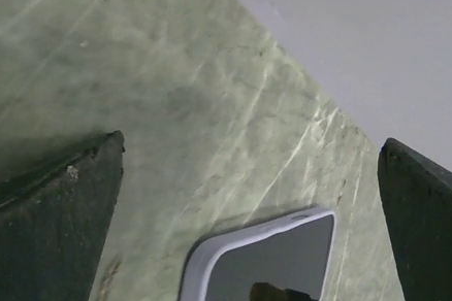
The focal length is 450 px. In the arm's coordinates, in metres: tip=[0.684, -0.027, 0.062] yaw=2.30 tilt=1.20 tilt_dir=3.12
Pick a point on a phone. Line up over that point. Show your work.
Phone: at (254, 273)
Going straight down, the gripper lands at: (161, 129)
Gap right in the picture ≈ 0.057 m
Gap up in the picture ≈ -0.085 m
Picture right, in the arm's axes = (cos(yaw), sin(yaw)) = (cos(2.30), sin(2.30)) = (-0.666, 0.746)
Picture up, in the arm's axes = (-sin(yaw), cos(yaw)) = (-0.746, -0.666)
Move = gap right × picture right + gap up × picture up = 0.057 × (-0.666, 0.746) + (-0.085) × (-0.746, -0.666) = (0.025, 0.099) m
New position = tip + move = (0.684, -0.027) + (0.025, 0.099) = (0.709, 0.072) m
Length of the move = √(0.025² + 0.099²) = 0.102 m
Already lined up (within 0.02 m)? 0.102 ≥ 0.02, so no
